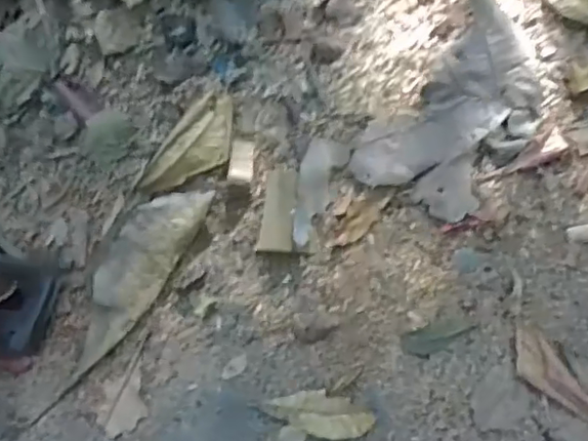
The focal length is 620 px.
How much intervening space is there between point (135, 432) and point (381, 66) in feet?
1.76

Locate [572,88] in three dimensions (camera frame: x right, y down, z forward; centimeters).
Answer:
(34.3, -16.2, 77.1)

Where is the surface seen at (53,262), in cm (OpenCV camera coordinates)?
(-28.9, 5.0, 74.0)

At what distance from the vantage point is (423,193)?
29.82 inches

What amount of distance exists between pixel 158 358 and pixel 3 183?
29.2cm

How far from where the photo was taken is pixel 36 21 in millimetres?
754

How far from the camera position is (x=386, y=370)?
29.19 inches

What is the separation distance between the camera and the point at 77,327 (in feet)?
2.48

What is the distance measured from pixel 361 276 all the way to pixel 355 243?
0.04 meters

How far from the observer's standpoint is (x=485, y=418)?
2.410 feet

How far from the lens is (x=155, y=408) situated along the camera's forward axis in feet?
2.44

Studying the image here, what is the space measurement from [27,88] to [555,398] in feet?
2.40

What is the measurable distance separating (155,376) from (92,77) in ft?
1.25

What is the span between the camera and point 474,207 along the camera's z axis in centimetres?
75.5

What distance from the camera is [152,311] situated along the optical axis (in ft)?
2.45

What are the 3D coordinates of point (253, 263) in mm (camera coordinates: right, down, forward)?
(-50, 52, 764)

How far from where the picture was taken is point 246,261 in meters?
0.76

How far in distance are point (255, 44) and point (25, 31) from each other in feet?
0.93
